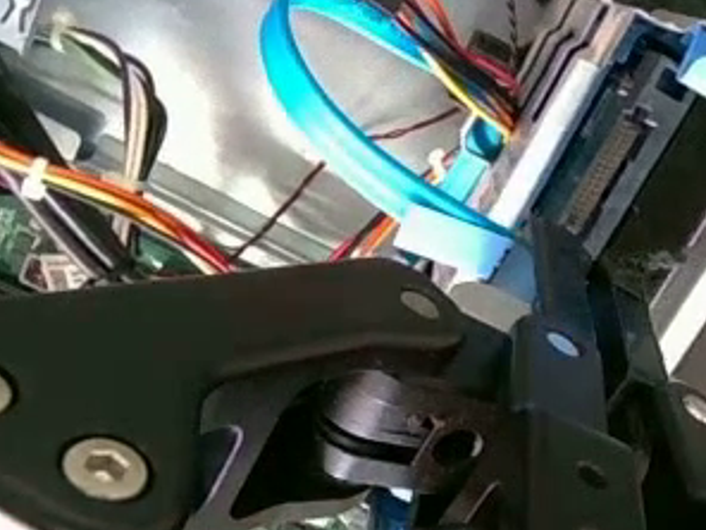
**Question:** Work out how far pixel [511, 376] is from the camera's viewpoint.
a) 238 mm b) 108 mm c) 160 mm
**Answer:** b) 108 mm

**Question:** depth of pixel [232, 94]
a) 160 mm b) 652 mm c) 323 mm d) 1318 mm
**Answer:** c) 323 mm

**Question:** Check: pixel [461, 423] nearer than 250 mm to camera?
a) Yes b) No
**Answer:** a) Yes

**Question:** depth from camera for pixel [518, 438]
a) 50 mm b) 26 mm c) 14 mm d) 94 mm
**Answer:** d) 94 mm

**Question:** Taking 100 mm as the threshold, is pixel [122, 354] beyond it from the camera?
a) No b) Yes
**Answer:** a) No

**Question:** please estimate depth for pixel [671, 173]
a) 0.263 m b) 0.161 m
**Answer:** b) 0.161 m

